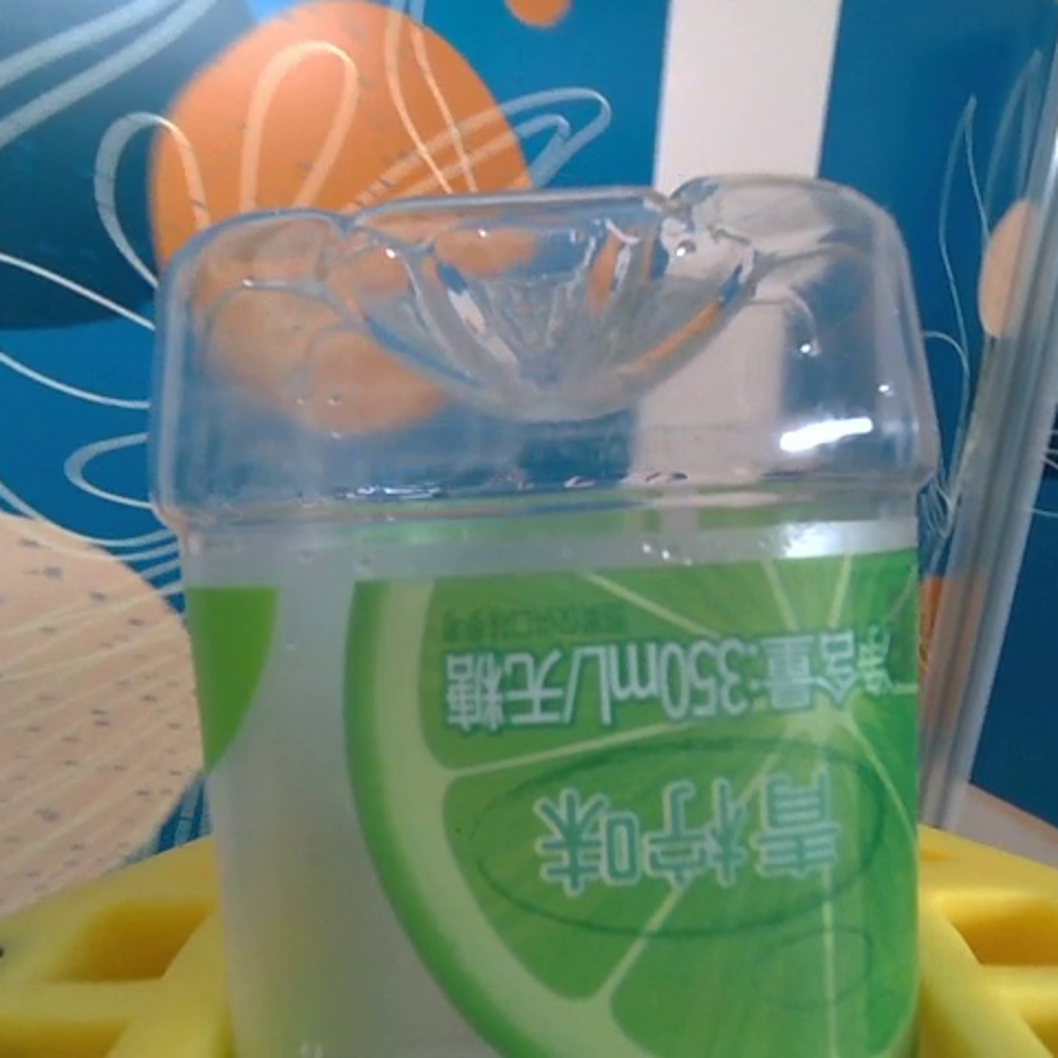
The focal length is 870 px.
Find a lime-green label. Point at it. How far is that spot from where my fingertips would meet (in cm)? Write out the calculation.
Where the fingertips would meet: at (591, 850), depth ≈ 9.4 cm
Lime-green label: at (631, 776), depth ≈ 5.4 cm
Ahead = object depth - fingertip depth = 5.4 - 9.4 = -4.0 cm
Right of the fingertips ≈ 0.2 cm
Down from the fingertips ≈ -1.9 cm
Distance = √(ahead² + right² + down²) = √((-4.0)² + 0.2² + (-1.9)²) = 4.4 cm
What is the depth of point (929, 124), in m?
0.551
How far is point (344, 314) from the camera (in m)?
0.060
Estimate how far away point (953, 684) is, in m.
0.745
